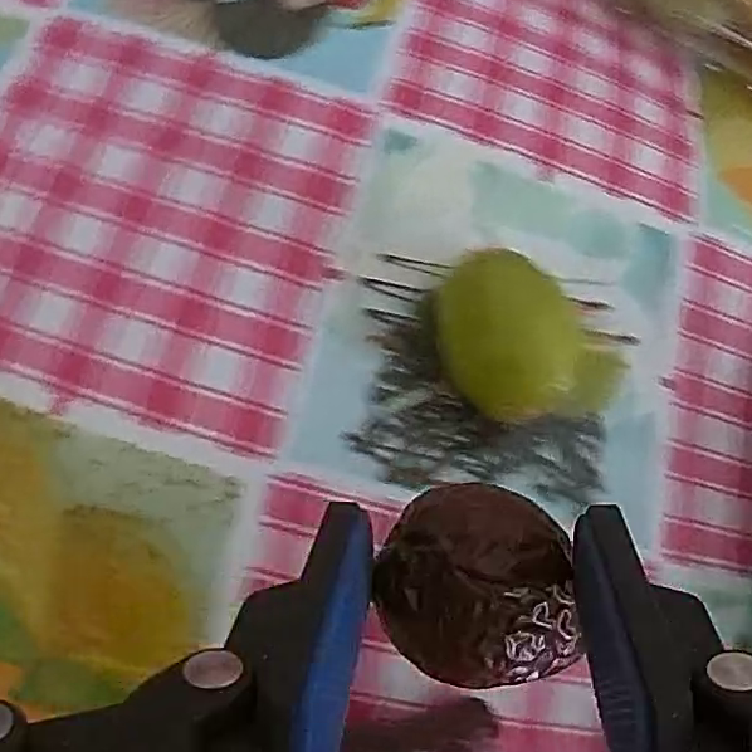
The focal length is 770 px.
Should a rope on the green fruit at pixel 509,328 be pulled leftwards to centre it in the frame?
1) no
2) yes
2)
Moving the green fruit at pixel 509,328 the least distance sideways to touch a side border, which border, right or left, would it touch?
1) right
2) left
1)
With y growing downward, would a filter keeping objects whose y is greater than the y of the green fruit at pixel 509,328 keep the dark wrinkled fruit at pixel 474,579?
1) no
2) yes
2)
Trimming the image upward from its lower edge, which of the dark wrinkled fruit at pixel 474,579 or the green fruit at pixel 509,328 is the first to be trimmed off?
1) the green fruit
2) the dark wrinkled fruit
2)
